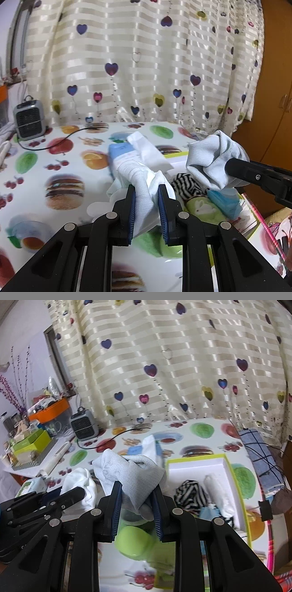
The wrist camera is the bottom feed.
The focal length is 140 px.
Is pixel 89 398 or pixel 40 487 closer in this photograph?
pixel 40 487

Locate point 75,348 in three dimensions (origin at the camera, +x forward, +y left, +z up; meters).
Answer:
(0.467, 0.315, 0.462)

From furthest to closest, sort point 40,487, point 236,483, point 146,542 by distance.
point 40,487, point 236,483, point 146,542

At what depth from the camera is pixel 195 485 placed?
25.5 centimetres

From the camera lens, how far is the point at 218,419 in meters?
0.486

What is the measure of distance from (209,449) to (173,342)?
1.510 ft

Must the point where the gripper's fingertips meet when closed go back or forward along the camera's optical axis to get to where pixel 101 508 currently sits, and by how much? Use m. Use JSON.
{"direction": "back", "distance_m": 0.048}

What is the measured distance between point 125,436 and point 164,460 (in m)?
0.248

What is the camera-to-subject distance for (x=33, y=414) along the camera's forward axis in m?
0.639

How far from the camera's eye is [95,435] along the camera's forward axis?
0.599 m

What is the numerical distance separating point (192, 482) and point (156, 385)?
51.7cm

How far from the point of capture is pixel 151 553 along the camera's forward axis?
0.487 feet

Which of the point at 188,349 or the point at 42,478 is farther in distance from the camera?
the point at 188,349

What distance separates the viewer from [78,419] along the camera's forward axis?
1.787 feet

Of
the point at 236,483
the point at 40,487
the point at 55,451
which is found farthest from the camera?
the point at 55,451

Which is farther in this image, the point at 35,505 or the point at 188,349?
the point at 188,349

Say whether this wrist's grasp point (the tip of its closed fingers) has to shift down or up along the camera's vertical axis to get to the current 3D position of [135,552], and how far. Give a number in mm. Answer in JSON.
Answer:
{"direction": "down", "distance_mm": 109}

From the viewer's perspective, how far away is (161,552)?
0.144m

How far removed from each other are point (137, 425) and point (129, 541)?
49.0cm

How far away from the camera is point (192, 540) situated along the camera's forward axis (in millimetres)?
52

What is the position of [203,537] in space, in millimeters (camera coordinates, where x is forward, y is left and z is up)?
(63, -35, -52)

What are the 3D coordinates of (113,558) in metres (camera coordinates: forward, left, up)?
(0.190, 0.057, -0.212)

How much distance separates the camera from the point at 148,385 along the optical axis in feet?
2.046

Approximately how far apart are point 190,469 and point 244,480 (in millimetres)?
145

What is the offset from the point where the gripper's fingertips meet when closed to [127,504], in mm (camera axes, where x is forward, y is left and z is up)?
(-18, 6, -9)

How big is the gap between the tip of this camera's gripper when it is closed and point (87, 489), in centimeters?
8.1

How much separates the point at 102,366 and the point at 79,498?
2.021 feet
